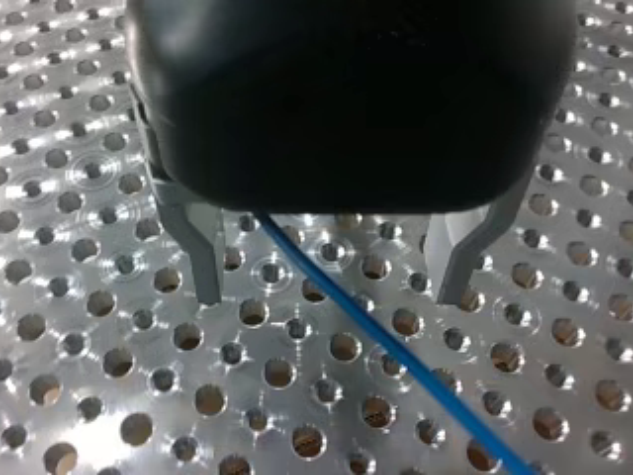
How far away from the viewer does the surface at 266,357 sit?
167 mm
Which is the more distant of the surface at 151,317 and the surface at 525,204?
the surface at 525,204
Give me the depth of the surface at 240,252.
186 mm
